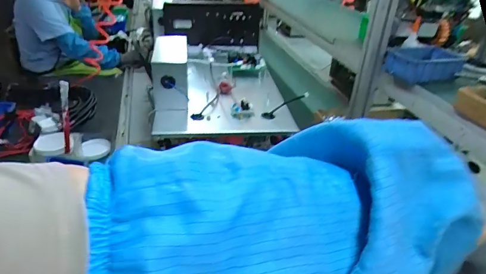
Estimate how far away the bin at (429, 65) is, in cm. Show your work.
Edges: (383, 66), (464, 63)
Real size ≈ 18.7 cm
Size in the image = √((464 - 383)² + (66 - 63)²) = 81 px
Focal length ≈ 360 px
Depth = focal length × real size / size in the image = 360 × 18.7 / 81 = 83.1 cm
